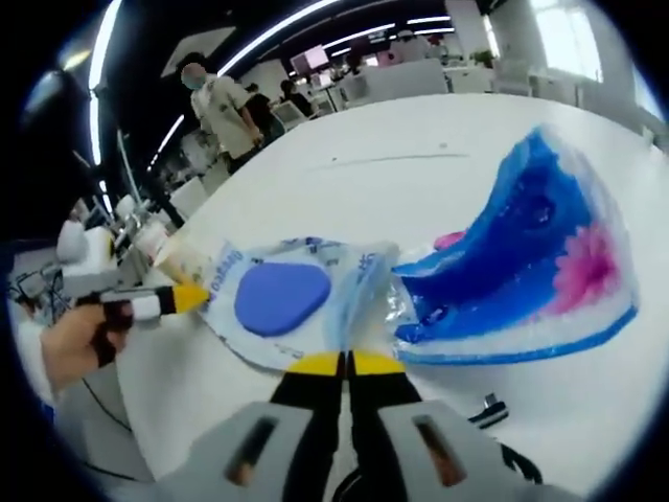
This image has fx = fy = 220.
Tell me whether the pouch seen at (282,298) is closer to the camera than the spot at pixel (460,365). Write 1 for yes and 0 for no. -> 0
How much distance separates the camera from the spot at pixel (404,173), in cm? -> 27.1 cm
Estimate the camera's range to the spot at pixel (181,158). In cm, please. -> 387.1 cm
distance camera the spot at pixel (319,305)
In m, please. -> 0.159 m
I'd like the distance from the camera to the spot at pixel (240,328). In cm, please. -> 17.8 cm
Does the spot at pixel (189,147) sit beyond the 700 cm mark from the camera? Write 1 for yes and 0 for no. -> 0
